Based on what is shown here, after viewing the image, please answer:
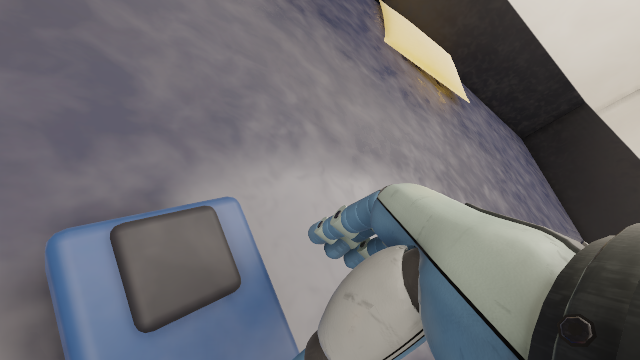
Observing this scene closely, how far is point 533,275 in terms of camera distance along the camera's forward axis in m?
0.05

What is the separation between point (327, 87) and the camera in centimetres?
43.5

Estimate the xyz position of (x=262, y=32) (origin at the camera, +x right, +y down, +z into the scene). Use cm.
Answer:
(-8.1, -20.8, 40.0)

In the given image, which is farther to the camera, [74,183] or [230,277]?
[74,183]

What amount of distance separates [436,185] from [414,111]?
20.8cm

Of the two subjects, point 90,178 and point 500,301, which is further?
point 90,178

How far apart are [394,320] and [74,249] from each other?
0.13 metres

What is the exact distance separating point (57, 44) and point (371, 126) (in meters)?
0.37

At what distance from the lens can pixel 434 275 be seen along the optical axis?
63 mm

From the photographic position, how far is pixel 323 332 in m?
0.08

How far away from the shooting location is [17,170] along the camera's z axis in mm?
159

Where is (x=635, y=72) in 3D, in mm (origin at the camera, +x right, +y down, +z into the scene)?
(2234, -761, 2013)

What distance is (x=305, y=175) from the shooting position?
0.990 ft

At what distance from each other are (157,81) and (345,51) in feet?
1.32

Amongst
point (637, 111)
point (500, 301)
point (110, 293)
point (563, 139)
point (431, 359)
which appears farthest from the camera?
point (637, 111)

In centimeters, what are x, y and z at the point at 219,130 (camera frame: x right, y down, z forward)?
(-9.3, -4.6, 26.2)

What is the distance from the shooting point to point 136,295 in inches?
4.62

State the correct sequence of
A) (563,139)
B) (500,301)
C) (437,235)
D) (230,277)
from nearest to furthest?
(500,301) → (437,235) → (230,277) → (563,139)

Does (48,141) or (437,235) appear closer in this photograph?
(437,235)

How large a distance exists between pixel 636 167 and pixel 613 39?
1.45m

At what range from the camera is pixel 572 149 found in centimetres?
119.7

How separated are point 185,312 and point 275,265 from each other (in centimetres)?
10.2

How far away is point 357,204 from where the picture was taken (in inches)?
5.33
